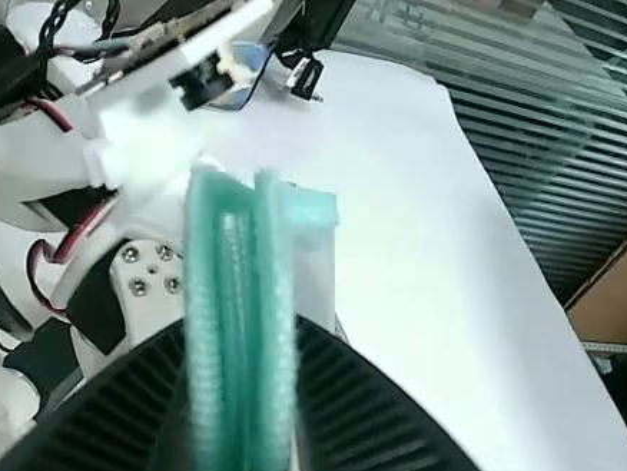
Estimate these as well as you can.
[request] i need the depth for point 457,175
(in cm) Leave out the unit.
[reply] 72.7
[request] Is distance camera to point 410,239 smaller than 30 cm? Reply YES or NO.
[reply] NO
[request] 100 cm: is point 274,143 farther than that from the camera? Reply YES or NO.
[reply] NO
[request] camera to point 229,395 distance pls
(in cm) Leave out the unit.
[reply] 10.9
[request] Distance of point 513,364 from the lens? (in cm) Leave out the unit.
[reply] 58.0
